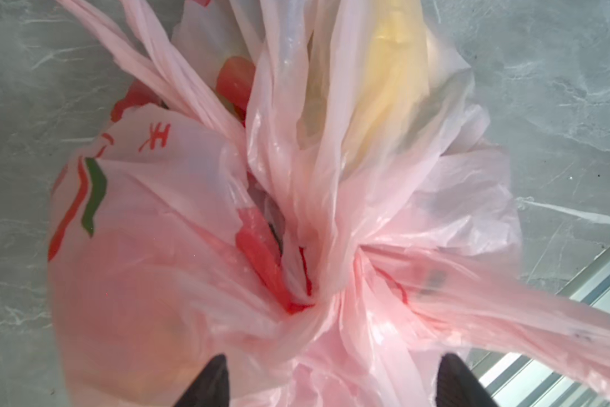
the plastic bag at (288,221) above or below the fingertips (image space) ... Above.
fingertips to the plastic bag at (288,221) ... 5.7 centimeters.
